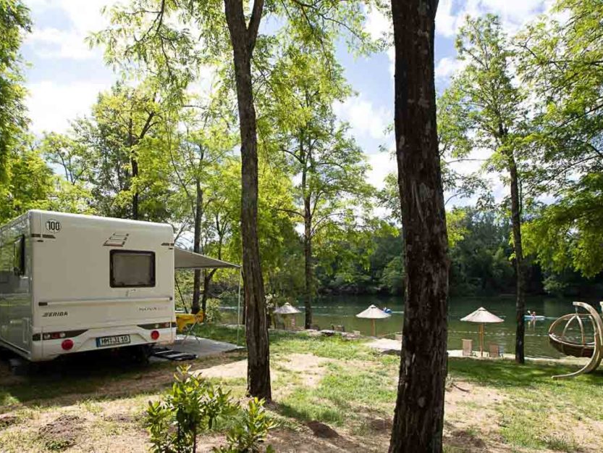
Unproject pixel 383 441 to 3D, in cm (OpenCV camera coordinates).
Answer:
(82, 217, 436)

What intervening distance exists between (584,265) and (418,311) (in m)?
11.9

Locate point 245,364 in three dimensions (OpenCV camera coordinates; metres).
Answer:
(-1.09, 2.66, 8.15)

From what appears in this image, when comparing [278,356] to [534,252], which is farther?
[534,252]

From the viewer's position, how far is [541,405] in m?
6.50

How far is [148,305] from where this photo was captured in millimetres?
7461

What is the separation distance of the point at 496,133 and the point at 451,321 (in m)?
24.4

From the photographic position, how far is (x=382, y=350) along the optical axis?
10.9 meters

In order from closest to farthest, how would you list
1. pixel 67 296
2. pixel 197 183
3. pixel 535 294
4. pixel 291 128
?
pixel 67 296 → pixel 291 128 → pixel 197 183 → pixel 535 294

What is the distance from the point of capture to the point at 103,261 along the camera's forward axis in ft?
22.6

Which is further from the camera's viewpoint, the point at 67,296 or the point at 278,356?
the point at 278,356

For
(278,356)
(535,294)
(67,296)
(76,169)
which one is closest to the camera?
(67,296)

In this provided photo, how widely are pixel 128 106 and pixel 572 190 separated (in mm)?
16921

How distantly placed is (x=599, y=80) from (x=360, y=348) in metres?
9.39

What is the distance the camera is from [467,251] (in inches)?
2545

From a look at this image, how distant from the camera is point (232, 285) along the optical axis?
28065 millimetres

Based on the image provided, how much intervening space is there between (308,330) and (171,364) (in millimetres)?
8364

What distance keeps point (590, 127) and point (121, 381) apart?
11591mm

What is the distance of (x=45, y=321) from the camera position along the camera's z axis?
6.15 metres

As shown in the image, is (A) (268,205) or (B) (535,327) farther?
(B) (535,327)

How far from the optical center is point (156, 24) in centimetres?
725

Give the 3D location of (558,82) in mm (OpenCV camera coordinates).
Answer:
(6675, -3753, 11388)

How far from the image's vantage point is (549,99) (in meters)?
11.8
